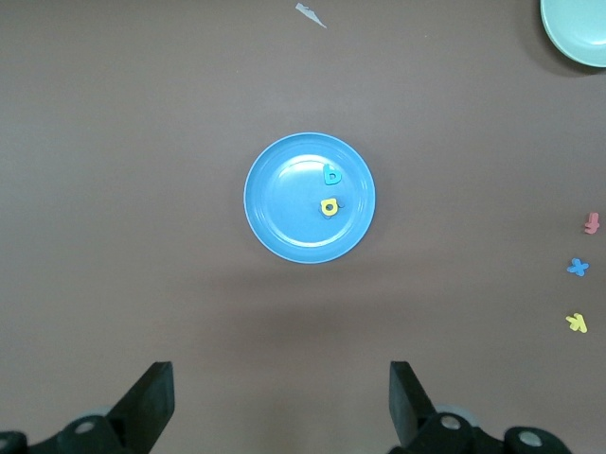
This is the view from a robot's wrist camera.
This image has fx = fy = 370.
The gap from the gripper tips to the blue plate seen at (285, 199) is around 0.421 m.
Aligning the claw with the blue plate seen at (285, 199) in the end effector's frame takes 0.022 m to the left and 0.076 m up.
